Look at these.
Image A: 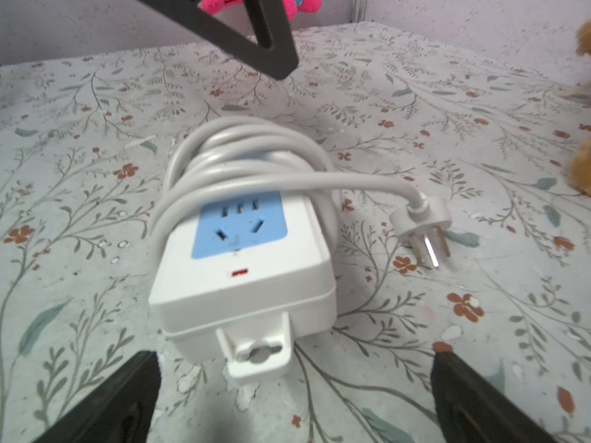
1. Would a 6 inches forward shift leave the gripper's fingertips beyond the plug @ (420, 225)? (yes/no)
Yes.
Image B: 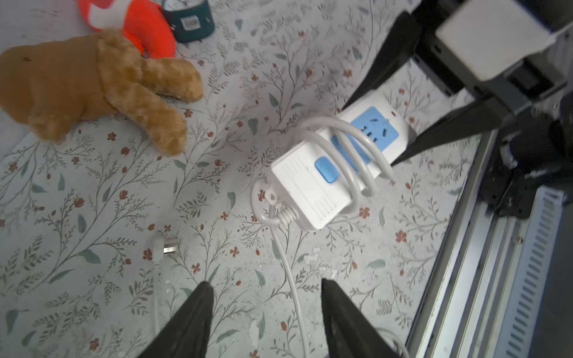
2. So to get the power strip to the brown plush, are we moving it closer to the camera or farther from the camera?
Farther.
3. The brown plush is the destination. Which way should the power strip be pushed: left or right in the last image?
Left.
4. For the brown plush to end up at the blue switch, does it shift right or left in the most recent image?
Right.
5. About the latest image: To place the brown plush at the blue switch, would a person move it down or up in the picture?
Down.
